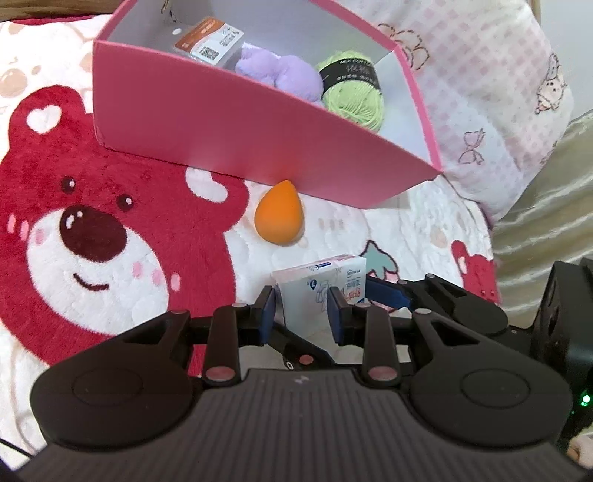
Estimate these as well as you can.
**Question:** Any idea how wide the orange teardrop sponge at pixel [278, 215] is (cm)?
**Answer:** 4.0 centimeters

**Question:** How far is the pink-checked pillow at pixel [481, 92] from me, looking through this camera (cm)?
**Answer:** 33.8 centimeters

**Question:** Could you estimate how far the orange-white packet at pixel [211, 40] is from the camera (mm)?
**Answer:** 219 millimeters

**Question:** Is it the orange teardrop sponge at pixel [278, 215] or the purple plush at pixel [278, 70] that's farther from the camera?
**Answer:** the purple plush

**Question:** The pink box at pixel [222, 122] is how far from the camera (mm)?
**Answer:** 164 millimeters

